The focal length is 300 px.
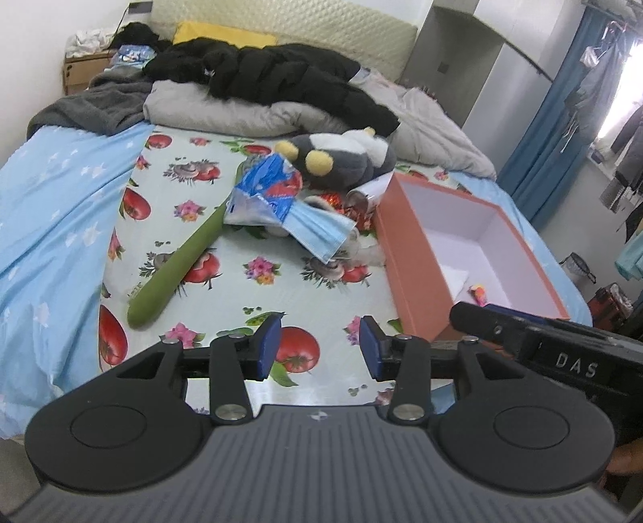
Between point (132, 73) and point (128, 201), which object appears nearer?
point (128, 201)

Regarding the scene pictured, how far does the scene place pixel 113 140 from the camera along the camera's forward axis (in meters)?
0.58

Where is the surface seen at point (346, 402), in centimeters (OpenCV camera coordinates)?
(3.2, 18.7, 34.4)

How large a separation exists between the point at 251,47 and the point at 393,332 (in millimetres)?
865

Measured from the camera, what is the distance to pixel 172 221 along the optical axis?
0.48 m

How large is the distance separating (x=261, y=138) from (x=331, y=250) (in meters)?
0.46

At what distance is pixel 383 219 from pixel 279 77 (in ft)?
1.74

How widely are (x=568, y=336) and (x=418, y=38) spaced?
2.41 meters

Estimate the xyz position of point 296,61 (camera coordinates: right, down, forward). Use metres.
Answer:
(-0.076, -0.590, 0.793)

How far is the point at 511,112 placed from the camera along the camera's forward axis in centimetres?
187.2

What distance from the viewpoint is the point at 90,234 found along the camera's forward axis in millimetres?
388

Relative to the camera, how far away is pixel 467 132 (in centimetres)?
197.5

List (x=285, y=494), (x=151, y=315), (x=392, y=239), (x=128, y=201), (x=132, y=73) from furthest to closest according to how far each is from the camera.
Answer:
1. (x=132, y=73)
2. (x=392, y=239)
3. (x=128, y=201)
4. (x=151, y=315)
5. (x=285, y=494)

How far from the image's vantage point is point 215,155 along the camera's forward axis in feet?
2.12

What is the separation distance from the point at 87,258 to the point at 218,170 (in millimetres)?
345

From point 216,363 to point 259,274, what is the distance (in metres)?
0.38

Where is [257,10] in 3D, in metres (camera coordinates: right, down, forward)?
(-0.408, -1.555, 1.433)

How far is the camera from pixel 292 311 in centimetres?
42.5

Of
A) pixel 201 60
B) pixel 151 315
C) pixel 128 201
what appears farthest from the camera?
pixel 201 60

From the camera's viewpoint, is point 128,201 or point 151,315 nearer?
point 151,315

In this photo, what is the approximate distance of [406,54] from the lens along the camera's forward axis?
6.006ft

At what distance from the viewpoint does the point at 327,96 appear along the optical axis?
29.60 inches

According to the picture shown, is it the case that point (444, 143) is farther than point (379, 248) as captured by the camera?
Yes
